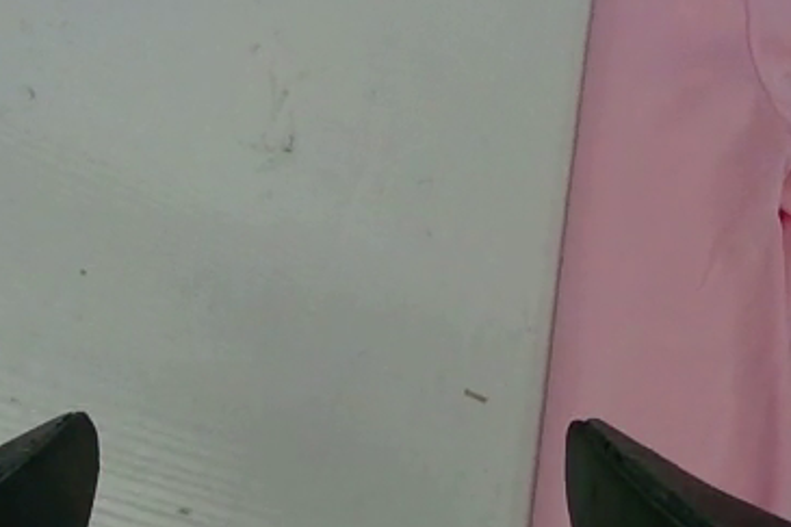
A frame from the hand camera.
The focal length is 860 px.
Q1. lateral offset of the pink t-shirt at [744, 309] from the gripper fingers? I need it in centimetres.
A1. Looks like 18.6 cm right.

